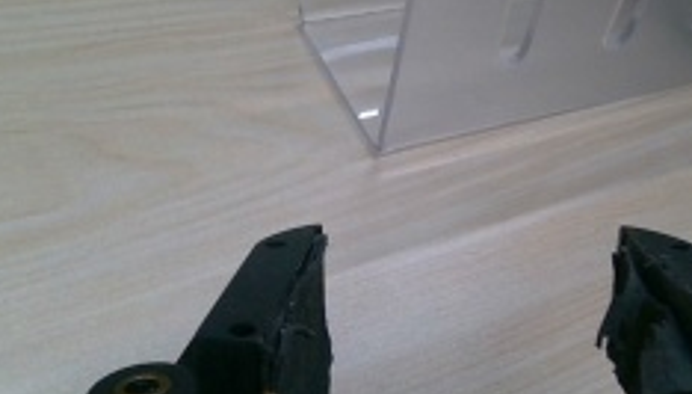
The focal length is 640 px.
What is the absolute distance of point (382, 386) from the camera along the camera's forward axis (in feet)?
0.492

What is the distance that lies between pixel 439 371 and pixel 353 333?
0.076ft

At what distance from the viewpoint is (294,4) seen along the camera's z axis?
0.788 feet

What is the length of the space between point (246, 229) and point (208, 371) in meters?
0.103

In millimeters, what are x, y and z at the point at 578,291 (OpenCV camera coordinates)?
(65, 26, 172)

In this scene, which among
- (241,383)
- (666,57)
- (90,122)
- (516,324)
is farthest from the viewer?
(666,57)

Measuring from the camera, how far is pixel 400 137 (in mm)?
195

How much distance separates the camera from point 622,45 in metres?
0.201

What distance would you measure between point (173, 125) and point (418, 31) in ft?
0.258

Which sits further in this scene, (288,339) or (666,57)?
(666,57)

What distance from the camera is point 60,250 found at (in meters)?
0.166

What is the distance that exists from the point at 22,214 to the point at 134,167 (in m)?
0.030

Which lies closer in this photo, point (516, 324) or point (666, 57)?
point (516, 324)

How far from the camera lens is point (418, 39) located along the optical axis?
0.167 metres

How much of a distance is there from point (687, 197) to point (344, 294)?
121 mm

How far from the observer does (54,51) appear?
0.211 metres

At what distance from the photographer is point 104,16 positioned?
22.4 cm

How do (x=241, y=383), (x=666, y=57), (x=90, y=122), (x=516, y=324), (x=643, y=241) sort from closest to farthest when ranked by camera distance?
(x=241, y=383) < (x=643, y=241) < (x=516, y=324) < (x=90, y=122) < (x=666, y=57)

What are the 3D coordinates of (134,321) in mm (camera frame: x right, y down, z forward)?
(-49, 30, 155)

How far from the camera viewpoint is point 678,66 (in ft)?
0.732

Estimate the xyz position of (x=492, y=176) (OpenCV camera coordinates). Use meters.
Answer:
(0.046, -0.006, 0.198)

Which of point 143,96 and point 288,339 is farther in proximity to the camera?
point 143,96

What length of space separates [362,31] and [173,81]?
6.7 centimetres
